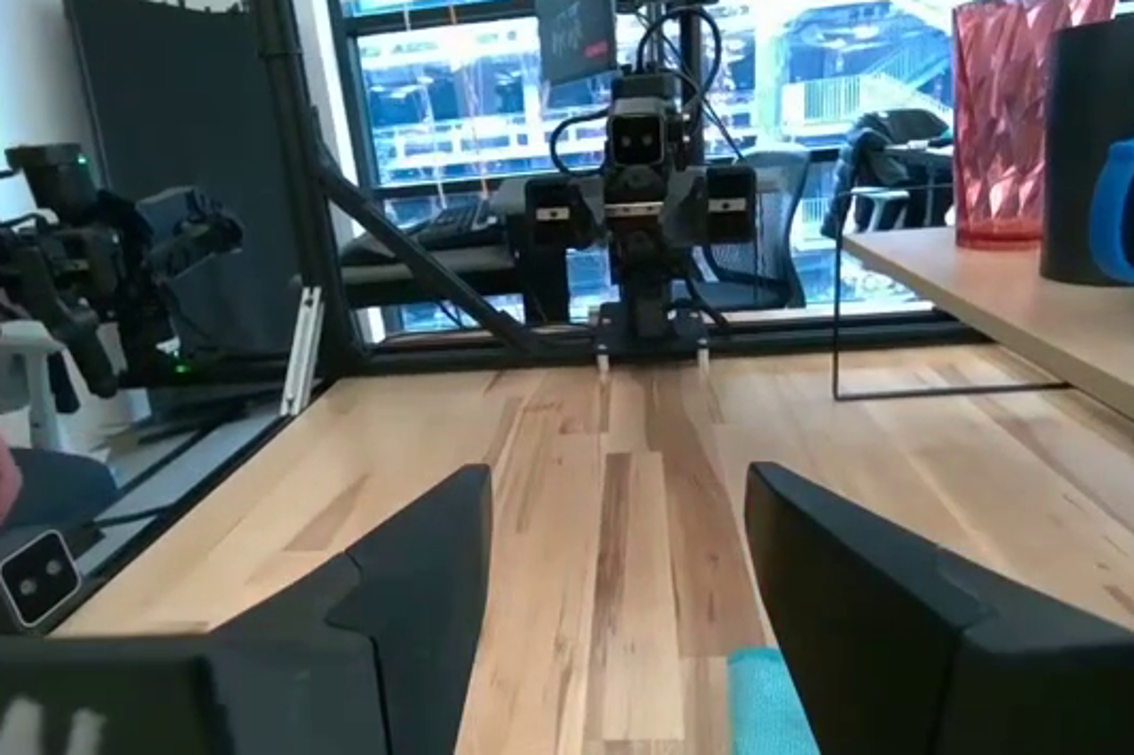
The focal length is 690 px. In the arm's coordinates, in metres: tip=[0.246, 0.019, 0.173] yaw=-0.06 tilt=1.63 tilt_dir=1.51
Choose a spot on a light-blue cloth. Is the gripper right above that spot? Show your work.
Light-blue cloth: at (769, 719)
Going straight down, the gripper lands: below the image
Gap right in the image ≈ 0.064 m
Gap up in the image ≈ 0.132 m
Image right, in the arm's axes = (cos(yaw), sin(yaw)) = (cos(-0.06), sin(-0.06)) = (0.998, -0.060)
Image up, in the arm's axes = (-sin(yaw), cos(yaw)) = (0.060, 0.998)
Move = gap right × image right + gap up × image up = 0.064 × (0.998, -0.060) + 0.132 × (0.060, 0.998) = (0.072, 0.128) m
Target = tip + move = (0.246, 0.019) + (0.072, 0.128) = (0.318, 0.147) m
Distance to move = √(0.072² + 0.128²) = 0.147 m
Lined up (within 0.02 m)? 0.147 ≥ 0.02, so no
